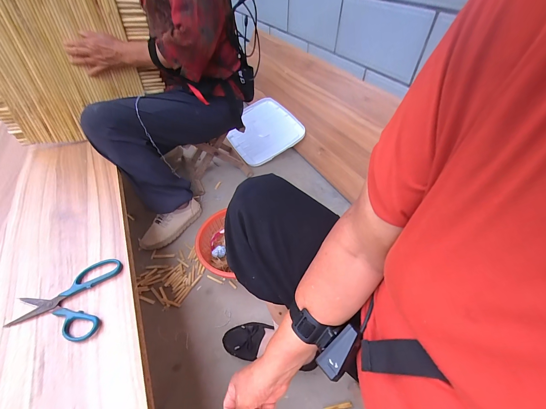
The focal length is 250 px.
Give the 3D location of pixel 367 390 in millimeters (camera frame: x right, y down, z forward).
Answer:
(106, 209, 284)

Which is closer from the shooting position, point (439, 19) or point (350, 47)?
point (439, 19)

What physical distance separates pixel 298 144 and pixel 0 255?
39.25 inches

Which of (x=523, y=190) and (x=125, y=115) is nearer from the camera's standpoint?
(x=523, y=190)

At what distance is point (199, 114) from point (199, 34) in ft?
0.775

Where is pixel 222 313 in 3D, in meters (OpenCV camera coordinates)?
(-0.141, 0.301, 0.698)

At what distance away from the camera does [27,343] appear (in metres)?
0.405

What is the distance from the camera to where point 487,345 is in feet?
0.561

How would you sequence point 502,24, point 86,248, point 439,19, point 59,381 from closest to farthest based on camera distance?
point 502,24
point 59,381
point 86,248
point 439,19

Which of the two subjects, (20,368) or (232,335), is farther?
(232,335)

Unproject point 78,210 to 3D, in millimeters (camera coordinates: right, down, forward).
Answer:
(-465, 14, 603)

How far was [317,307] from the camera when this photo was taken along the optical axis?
0.339 m

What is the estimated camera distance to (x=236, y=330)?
638 millimetres

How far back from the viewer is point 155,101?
0.728m

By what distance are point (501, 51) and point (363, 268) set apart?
0.818 feet

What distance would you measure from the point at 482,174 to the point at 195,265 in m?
0.765

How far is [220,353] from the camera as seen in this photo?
0.628m

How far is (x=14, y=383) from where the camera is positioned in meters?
0.371

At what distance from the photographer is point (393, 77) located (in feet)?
2.928

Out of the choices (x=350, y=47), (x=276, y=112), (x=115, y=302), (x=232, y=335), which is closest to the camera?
(x=115, y=302)

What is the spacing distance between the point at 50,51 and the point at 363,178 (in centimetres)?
102.4

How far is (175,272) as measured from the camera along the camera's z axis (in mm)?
778

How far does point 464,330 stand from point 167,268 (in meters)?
0.773
